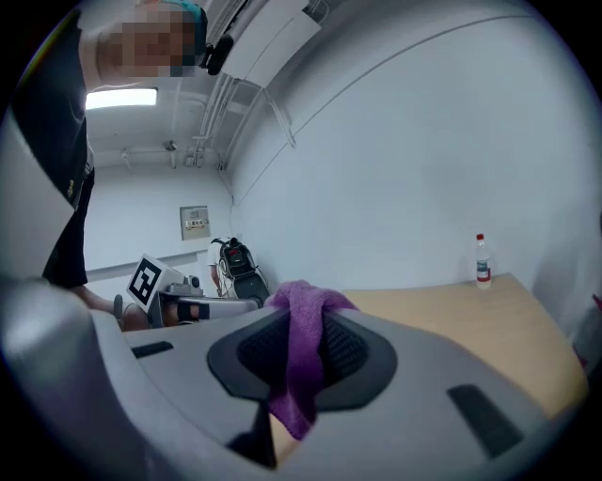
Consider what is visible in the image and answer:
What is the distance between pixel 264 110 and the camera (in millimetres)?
1451

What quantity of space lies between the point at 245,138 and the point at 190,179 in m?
1.29

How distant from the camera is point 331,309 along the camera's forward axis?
9.5 centimetres

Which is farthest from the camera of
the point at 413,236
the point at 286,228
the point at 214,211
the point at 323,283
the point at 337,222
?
the point at 214,211

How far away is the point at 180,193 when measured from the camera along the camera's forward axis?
1.93 m

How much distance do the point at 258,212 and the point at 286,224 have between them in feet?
2.09

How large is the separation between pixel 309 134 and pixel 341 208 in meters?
0.70

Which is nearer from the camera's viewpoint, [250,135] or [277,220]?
[277,220]

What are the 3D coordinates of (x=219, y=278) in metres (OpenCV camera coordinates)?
(-0.940, 0.468, 1.400)

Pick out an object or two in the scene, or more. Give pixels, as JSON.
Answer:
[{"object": "cloth", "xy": [298, 375]}]

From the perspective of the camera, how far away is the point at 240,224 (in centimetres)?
237.1

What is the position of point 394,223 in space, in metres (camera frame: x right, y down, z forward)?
(0.504, -0.075, 0.710)

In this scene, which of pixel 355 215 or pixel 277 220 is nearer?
pixel 355 215

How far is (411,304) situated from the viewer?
20.24 inches

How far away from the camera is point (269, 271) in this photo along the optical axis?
5.787 ft

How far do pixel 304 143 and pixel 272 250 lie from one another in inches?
46.80

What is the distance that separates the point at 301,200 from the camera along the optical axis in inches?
47.69

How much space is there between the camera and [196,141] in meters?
1.69
